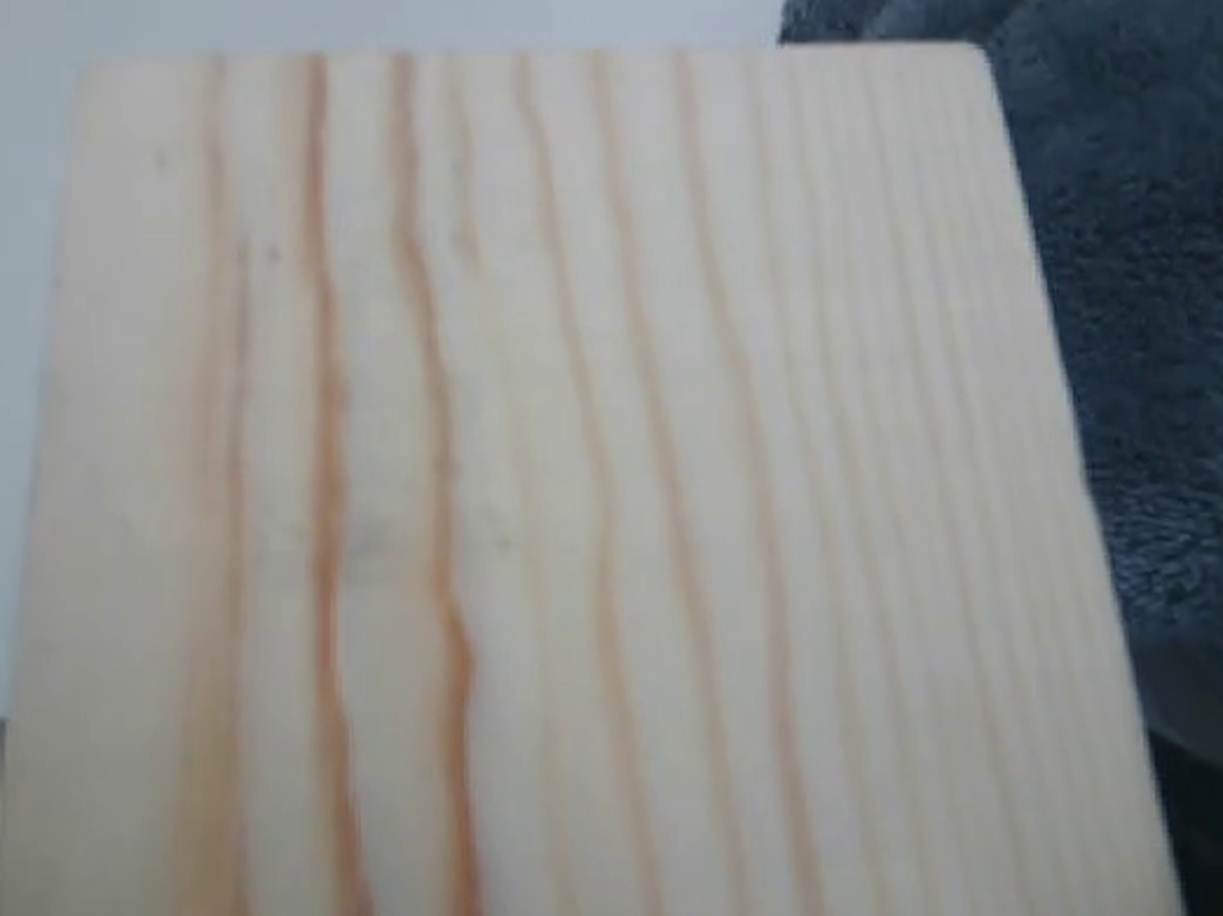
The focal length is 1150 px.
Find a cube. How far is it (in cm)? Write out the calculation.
Position in the image: (554, 589)
Edges: (26, 562), (1107, 562)
Apparent size = 1107 - 26 = 1081 px
True size ≈ 6.7 cm
Depth = focal length × true size / apparent size = 1150 × 6.7 / 1081 = 7.1 cm
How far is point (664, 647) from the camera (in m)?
0.070
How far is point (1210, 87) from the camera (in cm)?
17.6
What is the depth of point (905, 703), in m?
0.070
